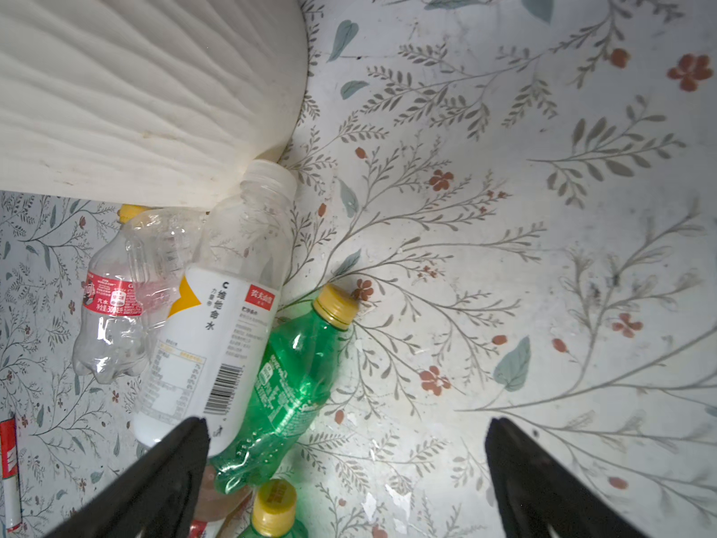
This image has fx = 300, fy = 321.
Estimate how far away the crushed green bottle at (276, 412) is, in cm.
20.5
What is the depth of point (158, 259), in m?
0.24
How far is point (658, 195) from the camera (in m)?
0.16
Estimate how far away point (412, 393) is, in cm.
20.9
